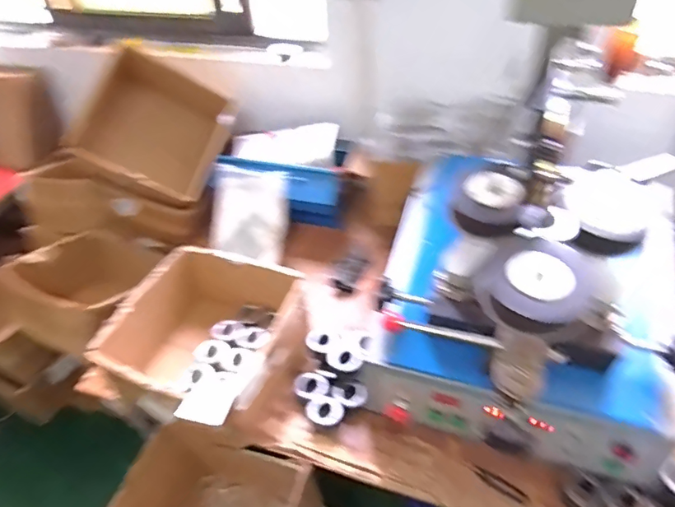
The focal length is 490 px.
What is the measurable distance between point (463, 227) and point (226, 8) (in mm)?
1086

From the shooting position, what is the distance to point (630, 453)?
763 mm

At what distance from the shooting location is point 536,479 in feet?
2.788

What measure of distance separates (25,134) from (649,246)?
7.114ft

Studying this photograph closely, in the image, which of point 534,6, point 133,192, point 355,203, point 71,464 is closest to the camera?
point 534,6

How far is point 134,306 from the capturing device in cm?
101.4

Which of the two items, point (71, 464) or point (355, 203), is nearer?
point (355, 203)

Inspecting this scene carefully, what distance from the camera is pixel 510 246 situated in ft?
2.328

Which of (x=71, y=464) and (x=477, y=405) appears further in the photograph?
(x=71, y=464)

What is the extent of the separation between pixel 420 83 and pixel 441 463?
928mm

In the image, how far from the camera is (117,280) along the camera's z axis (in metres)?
1.549

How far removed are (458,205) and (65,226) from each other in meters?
1.572

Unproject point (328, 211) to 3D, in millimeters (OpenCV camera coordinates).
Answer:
(-26, -117, 1347)

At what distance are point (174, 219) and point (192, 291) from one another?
290mm

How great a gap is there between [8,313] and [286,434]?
984mm

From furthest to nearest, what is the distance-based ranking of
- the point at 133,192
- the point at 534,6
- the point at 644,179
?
the point at 133,192, the point at 644,179, the point at 534,6

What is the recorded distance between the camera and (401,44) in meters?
1.253

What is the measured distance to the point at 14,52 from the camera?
1.740m

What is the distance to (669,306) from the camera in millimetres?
851

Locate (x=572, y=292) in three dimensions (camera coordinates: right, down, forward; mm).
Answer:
(297, 49, 618)

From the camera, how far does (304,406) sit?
0.971 meters

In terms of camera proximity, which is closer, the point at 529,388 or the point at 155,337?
the point at 529,388

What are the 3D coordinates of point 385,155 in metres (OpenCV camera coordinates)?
(0.127, -0.259, 1.286)
